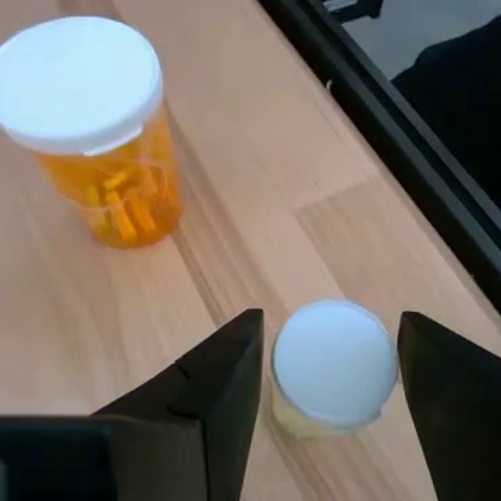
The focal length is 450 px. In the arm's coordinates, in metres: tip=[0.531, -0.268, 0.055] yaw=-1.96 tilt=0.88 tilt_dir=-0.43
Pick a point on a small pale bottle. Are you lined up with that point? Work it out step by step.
Small pale bottle: at (329, 365)
Spot straight below the gripper: (333, 334)
Error right in the picture ≈ -0.003 m
Error up in the picture ≈ -0.011 m
Picture right, in the arm's axes = (cos(yaw), sin(yaw)) = (cos(-1.96), sin(-1.96)) = (-0.379, -0.925)
Picture up, in the arm's axes = (-sin(yaw), cos(yaw)) = (0.925, -0.379)
Move = error right * picture right + error up * picture up = -0.003 * (-0.379, -0.925) + (-0.011) * (0.925, -0.379) = (-0.009, 0.007) m
Target = tip + move = (0.531, -0.268) + (-0.009, 0.007) = (0.522, -0.261) m
Length of the move = sqrt((-0.009)^2 + 0.007^2) = 0.011 m
Lined up (within 0.02 m)? 0.011 < 0.02, so yes
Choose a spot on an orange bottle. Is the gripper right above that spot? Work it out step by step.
Orange bottle: at (81, 132)
Spot straight below the gripper: (333, 334)
Error right in the picture ≈ -0.065 m
Error up in the picture ≈ 0.046 m
Picture right, in the arm's axes = (cos(yaw), sin(yaw)) = (cos(-1.96), sin(-1.96)) = (-0.379, -0.925)
Picture up, in the arm's axes = (-sin(yaw), cos(yaw)) = (0.925, -0.379)
Move = error right * picture right + error up * picture up = -0.065 * (-0.379, -0.925) + 0.046 * (0.925, -0.379) = (0.067, 0.043) m
Target = tip + move = (0.531, -0.268) + (0.067, 0.043) = (0.598, -0.225) m
Length of the move = sqrt(0.067^2 + 0.043^2) = 0.080 m
Lined up (within 0.02 m)? 0.080 >= 0.02, so no
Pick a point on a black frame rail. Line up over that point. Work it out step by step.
Black frame rail: at (454, 209)
Spot straight below the gripper: (333, 334)
Error right in the picture ≈ 0.059 m
Error up in the picture ≈ 0.071 m
Picture right, in the arm's axes = (cos(yaw), sin(yaw)) = (cos(-1.96), sin(-1.96)) = (-0.379, -0.925)
Picture up, in the arm's axes = (-sin(yaw), cos(yaw)) = (0.925, -0.379)
Move = error right * picture right + error up * picture up = 0.059 * (-0.379, -0.925) + 0.071 * (0.925, -0.379) = (0.043, -0.081) m
Target = tip + move = (0.531, -0.268) + (0.043, -0.081) = (0.574, -0.349) m
Length of the move = sqrt(0.043^2 + (-0.081)^2) = 0.092 m
Lined up before the move (within 0.02 m)? 0.092 >= 0.02, so no
